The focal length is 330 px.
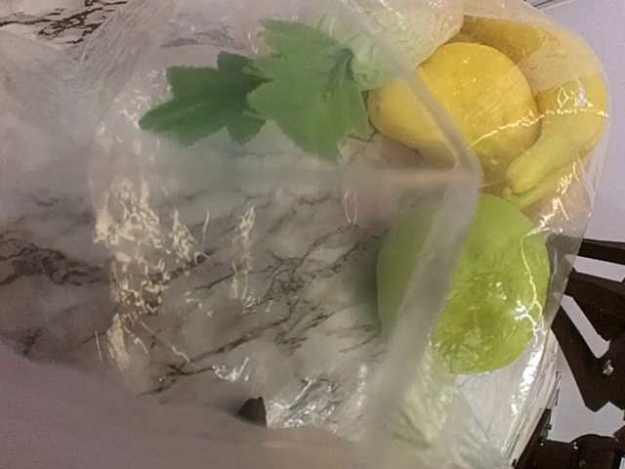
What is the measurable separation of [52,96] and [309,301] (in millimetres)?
104

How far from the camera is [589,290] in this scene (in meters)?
0.12

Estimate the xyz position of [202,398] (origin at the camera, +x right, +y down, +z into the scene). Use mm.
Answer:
(-34, 46, 85)

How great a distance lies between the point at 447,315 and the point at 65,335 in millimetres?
116

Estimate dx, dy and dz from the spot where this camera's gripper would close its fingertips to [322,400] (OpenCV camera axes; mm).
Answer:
(1, 6, 21)

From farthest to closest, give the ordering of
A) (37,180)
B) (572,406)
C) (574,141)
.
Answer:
(572,406) > (574,141) > (37,180)

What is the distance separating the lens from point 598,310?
0.12 m

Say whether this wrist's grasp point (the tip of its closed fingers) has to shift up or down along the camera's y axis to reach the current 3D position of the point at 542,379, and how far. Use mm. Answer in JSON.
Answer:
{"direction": "down", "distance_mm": 146}

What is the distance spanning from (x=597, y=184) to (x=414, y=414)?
54.4 centimetres

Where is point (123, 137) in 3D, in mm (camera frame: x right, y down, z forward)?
(-53, -28, 77)

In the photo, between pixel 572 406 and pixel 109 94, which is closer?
pixel 109 94

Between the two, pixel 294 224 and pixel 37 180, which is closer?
pixel 37 180

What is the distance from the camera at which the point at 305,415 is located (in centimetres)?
10.8

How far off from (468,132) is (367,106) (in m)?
0.04

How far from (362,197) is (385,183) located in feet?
0.06

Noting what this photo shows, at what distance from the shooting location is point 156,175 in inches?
3.25

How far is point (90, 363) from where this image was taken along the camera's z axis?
66 mm

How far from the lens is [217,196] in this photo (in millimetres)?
95

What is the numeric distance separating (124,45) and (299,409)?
0.437 feet

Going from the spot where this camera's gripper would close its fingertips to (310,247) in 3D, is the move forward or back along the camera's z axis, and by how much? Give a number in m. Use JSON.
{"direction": "forward", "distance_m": 0.023}

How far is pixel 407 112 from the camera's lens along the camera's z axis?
128 mm

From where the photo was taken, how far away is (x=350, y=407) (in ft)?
0.40

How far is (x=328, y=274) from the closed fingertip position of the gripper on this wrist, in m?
0.05

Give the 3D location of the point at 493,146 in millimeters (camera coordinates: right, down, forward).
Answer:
(74, -40, 122)

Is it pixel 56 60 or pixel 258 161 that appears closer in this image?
pixel 56 60

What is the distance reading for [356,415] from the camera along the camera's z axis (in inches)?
4.92

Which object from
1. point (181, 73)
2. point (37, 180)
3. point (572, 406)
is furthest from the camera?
point (572, 406)
